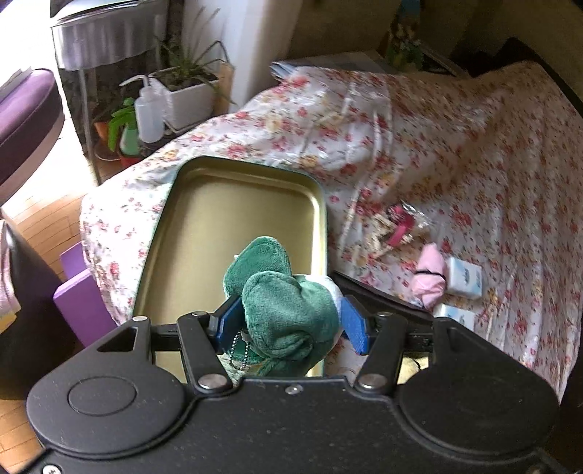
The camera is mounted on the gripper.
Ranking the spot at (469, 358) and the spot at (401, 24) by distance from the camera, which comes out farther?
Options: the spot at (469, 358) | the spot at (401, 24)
the spot at (401, 24)
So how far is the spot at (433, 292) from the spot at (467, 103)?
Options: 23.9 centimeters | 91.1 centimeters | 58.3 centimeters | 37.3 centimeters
58.3 centimeters
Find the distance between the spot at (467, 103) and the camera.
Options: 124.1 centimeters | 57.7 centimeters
57.7 centimeters
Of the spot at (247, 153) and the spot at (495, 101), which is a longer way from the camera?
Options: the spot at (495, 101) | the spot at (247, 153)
the spot at (495, 101)
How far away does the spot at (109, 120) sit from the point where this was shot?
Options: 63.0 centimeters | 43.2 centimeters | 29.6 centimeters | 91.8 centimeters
63.0 centimeters
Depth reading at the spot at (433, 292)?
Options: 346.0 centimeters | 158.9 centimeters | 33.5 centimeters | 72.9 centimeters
33.5 centimeters
